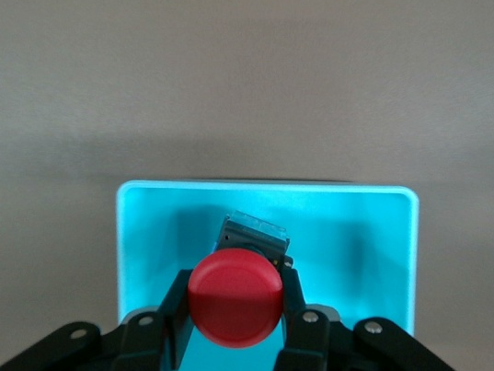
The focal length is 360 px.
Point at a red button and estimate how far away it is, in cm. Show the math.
Position in the image: (234, 286)
Endpoints: (235, 249), (235, 347)
Size in the image = 347 - 249 = 98 px
Real size ~ 3.9 cm
Distance from the camera = focal length * real size / size in the image = 360 * 3.9 / 98 = 14.3 cm
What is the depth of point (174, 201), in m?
0.24
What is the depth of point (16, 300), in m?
0.26
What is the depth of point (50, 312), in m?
0.26
